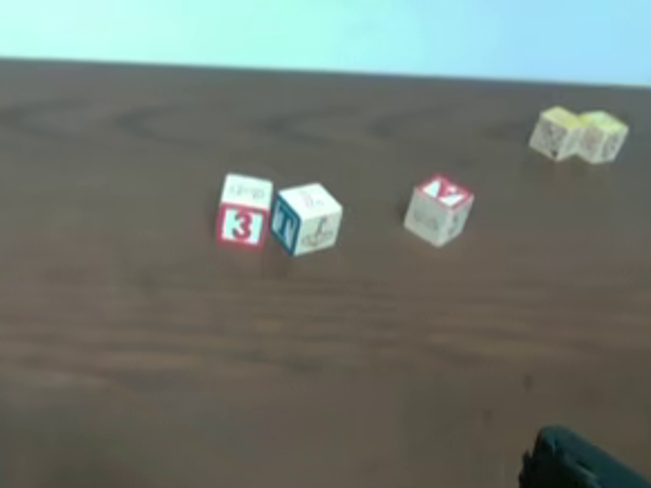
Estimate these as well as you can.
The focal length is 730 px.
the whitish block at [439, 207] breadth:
3.7 centimetres
